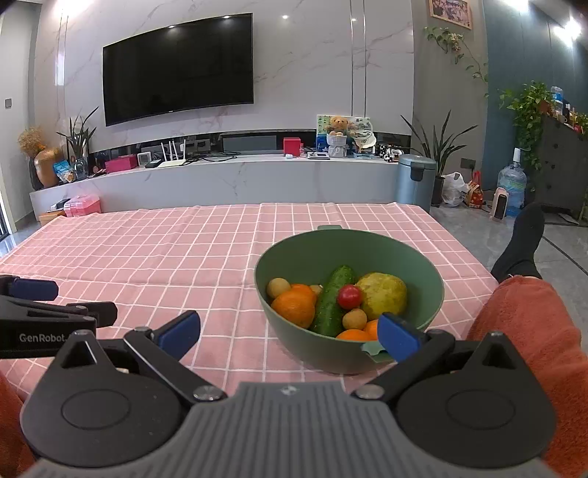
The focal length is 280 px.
**Question:** Locate the pink checked cloth with one point.
**Answer:** (184, 257)

**Question:** what is distance of the green bowl at (423, 272) to the camera
[centimeters]
**Answer:** ~29.3 cm

